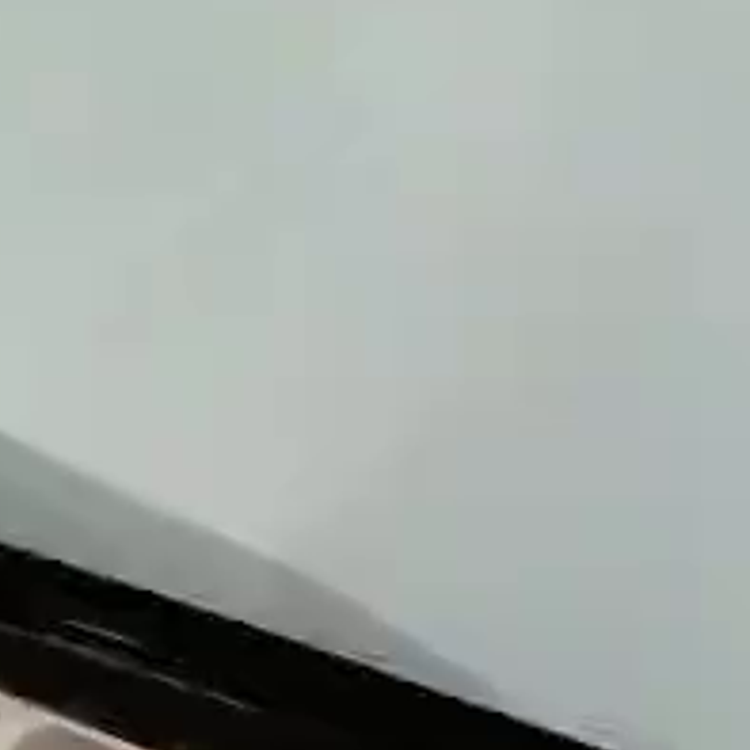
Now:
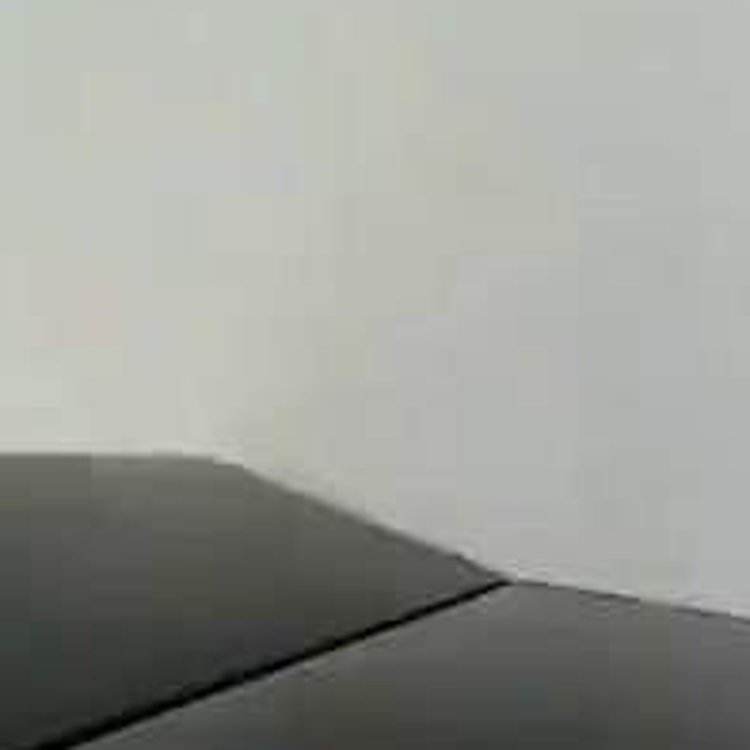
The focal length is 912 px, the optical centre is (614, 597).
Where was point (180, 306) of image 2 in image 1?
[277, 431]
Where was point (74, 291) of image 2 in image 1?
[185, 403]
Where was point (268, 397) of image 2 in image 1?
[333, 517]
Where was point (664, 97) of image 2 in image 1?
[721, 349]
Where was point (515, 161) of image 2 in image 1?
[594, 373]
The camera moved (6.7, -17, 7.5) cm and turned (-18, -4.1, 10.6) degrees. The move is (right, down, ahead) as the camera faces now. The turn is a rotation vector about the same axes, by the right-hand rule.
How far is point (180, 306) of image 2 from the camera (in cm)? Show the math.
Match in image 1: (277, 431)
Lens distortion: small
With the camera's turn undone = (277, 431) rotated by (18, 4.1, -10.6) degrees = (265, 184)
Parallax in y = 184 − 306 = -122 px
Pixels from centre = 184 − 597 = -413 px
Depth = (focal length × move down − pixels from centre × move ahead) ÷ parallax = (912 × (-17) − (-413) × 7.5) ÷ (-122) = (-15504 − (-3097.5)) ÷ (-122) = -12406.5 ÷ (-122) = 101.7 cm
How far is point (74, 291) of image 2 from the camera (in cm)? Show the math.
Match in image 1: (185, 403)
Lens distortion: small
With the camera's turn undone = (185, 403) rotated by (18, 4.1, -10.6) degrees = (163, 173)
Parallax in y = 173 − 291 = -118 px
Pixels from centre = 173 − 597 = -424 px
Depth = (focal length × move down − pixels from centre × move ahead) ÷ parallax = (912 × (-17) − (-424) × 7.5) ÷ (-118) = (-15504 − (-3180)) ÷ (-118) = -12324 ÷ (-118) = 104.4 cm
